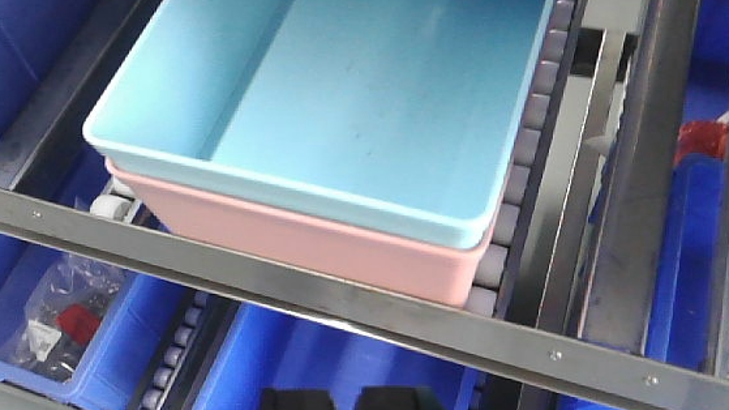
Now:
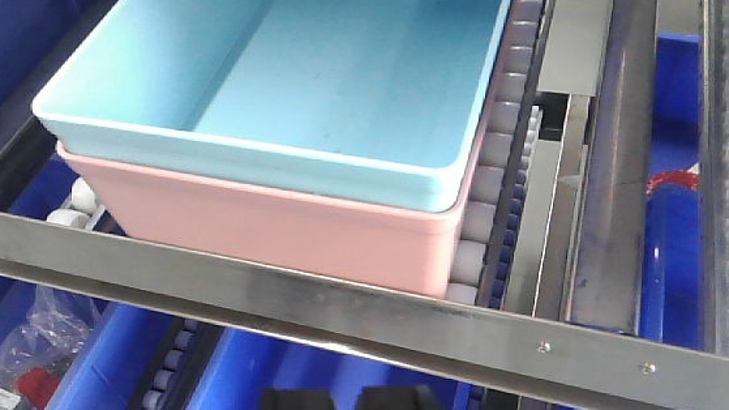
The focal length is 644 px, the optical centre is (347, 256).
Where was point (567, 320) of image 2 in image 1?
[579, 337]
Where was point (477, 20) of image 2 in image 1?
[518, 7]
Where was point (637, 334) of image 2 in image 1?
[642, 353]
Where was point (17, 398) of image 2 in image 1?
[58, 334]
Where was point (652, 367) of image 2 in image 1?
[654, 380]
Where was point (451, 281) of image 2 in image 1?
[472, 286]
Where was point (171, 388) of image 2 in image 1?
[201, 325]
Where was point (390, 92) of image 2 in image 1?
[421, 88]
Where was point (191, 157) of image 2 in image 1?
[231, 184]
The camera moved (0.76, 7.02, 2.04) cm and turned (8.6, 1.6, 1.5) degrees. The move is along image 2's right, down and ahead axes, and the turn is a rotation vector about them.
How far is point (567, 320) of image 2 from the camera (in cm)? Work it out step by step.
Match in image 1: (579, 337)
Lens distortion: small
Without the rotation = (579, 337) rotated by (-8.6, -1.6, -1.5) degrees = (569, 430)
Parallax in y = 430 - 320 = 110 px
Pixels from centre = 430 - 256 = 174 px
Depth = (focal length * move down - pixels from centre * move ahead) / parallax = (644 * 7.02 - 174 * 2.04) / 110 = (4520.88 - 354.96) / 110 = 4165.92 / 110 = 37.9 cm
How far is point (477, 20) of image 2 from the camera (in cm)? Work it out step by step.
Match in image 1: (518, 7)
Lens distortion: small
Without the rotation = (518, 7) rotated by (-8.6, -1.6, -1.5) degrees = (487, 110)
Parallax in y = 110 - 20 = 90 px
Pixels from centre = 110 - 256 = -146 px
Depth = (focal length * move down - pixels from centre * move ahead) / parallax = (644 * 7.02 - (-146) * 2.04) / 90 = (4520.88 - (-297.84)) / 90 = 4818.72 / 90 = 53.5 cm
